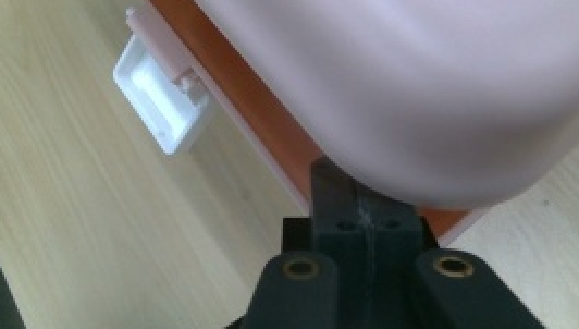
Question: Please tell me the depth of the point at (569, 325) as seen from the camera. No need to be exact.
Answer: 23 centimetres or so.

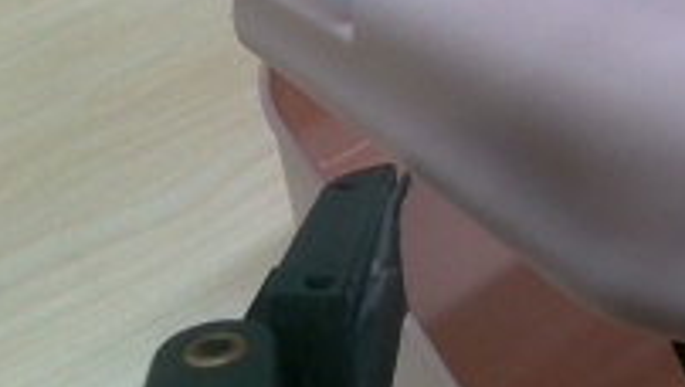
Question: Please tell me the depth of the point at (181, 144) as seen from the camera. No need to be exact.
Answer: 32 centimetres or so.

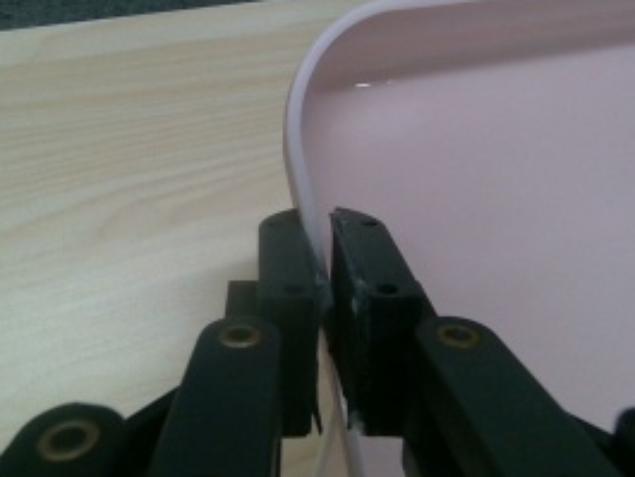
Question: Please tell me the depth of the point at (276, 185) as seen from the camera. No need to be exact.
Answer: 26 centimetres or so.

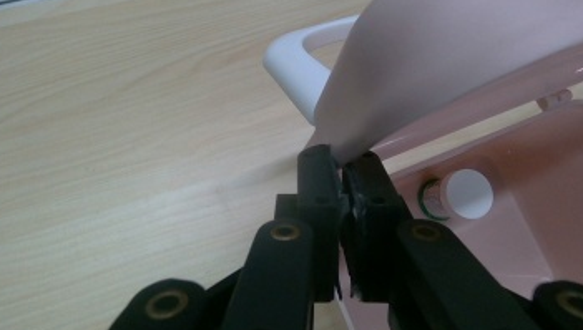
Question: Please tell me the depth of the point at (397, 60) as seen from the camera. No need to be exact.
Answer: 8 centimetres or so.

